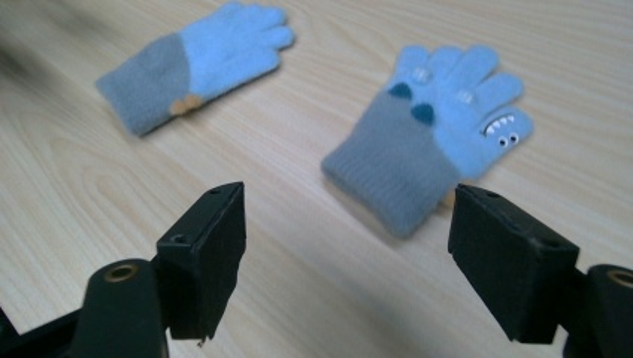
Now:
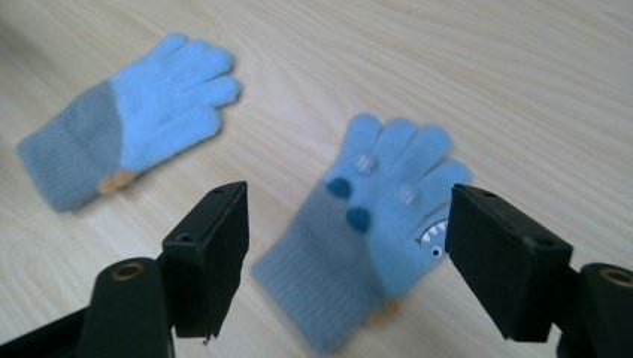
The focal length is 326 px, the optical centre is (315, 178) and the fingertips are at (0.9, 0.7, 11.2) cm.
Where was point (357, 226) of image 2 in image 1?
[423, 119]
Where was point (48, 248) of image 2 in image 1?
[119, 168]
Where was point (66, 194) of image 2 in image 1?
[140, 114]
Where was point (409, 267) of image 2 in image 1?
[479, 154]
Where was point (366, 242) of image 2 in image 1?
[433, 134]
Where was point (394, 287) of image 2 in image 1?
[467, 169]
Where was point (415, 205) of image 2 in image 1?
[475, 104]
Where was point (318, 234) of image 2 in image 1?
[385, 130]
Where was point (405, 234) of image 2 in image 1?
[469, 128]
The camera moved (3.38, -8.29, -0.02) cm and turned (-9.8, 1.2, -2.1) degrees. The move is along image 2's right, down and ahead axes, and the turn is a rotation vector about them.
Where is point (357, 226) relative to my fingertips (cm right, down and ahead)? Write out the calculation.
Same point in image 1: (423, 119)
Lens distortion: small
Without the rotation = (423, 119) rotated by (9.8, -1.2, 2.1) degrees = (423, 64)
Shift in y = 64 - 226 = -162 px
Pixels from centre = 64 - 178 = -114 px
Depth = (focal length * move down - pixels from centre * move ahead) / shift = (326 * (-8.29) - (-114) * (-0.02)) / (-162) = (-2702.54 - 2.28) / (-162) = -2704.82 / (-162) = 16.7 cm
Right of the camera = (x - centre x) * depth / focal length = (357 - 315) * 16.7 / 326 = 2.2 cm
Down from the camera = (y - centre y) * depth / focal length = (226 - 178) * 16.7 / 326 = 2.5 cm
From the fingertips = (right, down, depth) - fingertips = (2.2, 2.5, 16.7) - (0.9, 0.7, 11.2) = (1.3, 1.8, 5.5) cm
Between the fingers? no
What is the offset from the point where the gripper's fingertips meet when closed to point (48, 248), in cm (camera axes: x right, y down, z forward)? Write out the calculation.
Same point in image 1: (119, 168)
Lens distortion: small
Without the rotation = (119, 168) rotated by (9.8, -1.2, 2.1) degrees = (107, 103)
Shift in y = 103 - 248 = -145 px
Pixels from centre = 103 - 178 = -75 px
Depth = (focal length * move down - pixels from centre * move ahead) / shift = (326 * (-8.29) - (-75) * (-0.02)) / (-145) = (-2702.54 - 1.5) / (-145) = -2704.04 / (-145) = 18.6 cm
Right of the camera ≈ -15.5 cm
Down from the camera ≈ 4.0 cm
From the fingertips = (right, down, depth) - fingertips = (-15.5, 4.0, 18.6) - (0.9, 0.7, 11.2) = (-16.4, 3.3, 7.4) cm
Between the fingers? no
